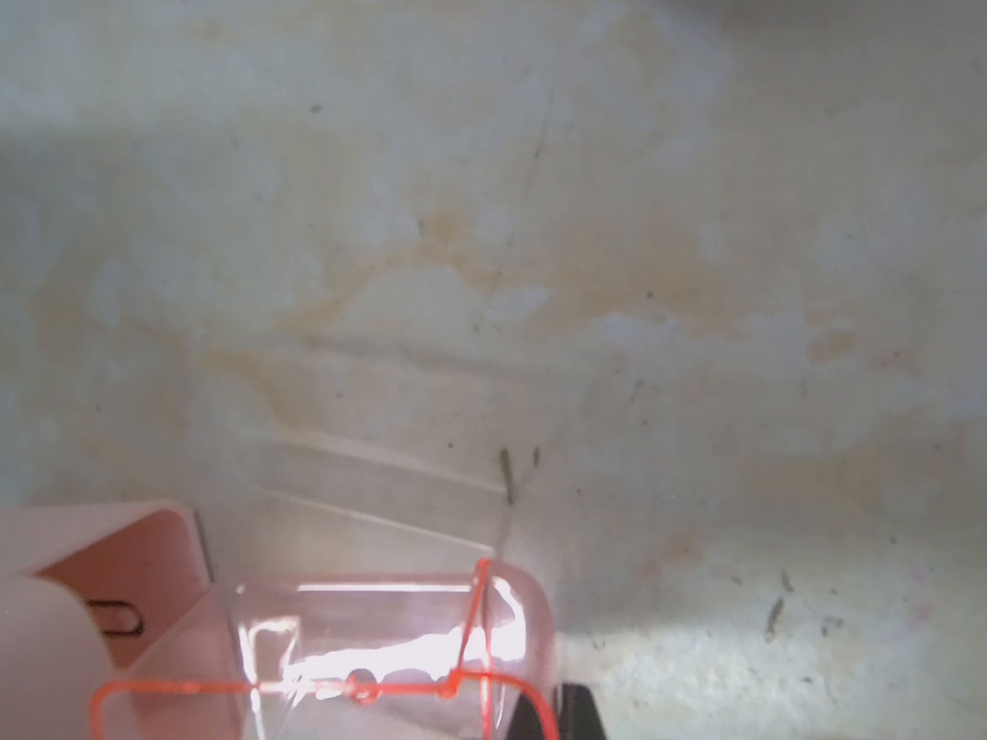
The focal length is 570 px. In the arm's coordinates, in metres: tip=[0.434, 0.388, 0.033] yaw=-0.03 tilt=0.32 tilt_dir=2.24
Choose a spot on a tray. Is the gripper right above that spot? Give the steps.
Tray: pixel (369, 670)
Spot straight below the gripper: (577, 626)
Error right in the picture ≈ -0.042 m
Error up in the picture ≈ -0.013 m
Picture right, in the arm's axes = (cos(yaw), sin(yaw)) = (cos(-0.03), sin(-0.03)) = (1.000, -0.030)
Picture up, in the arm's axes = (-sin(yaw), cos(yaw)) = (0.030, 1.000)
Move = error right × picture right + error up × picture up = -0.042 × (1.000, -0.030) + (-0.013) × (0.030, 1.000) = (-0.042, -0.012) m
New position = tip + move = (0.434, 0.388) + (-0.042, -0.012) = (0.392, 0.376) m
Distance to move = √((-0.042)² + (-0.012)²) = 0.044 m
Lined up (within 0.02 m)? 0.044 ≥ 0.02, so no
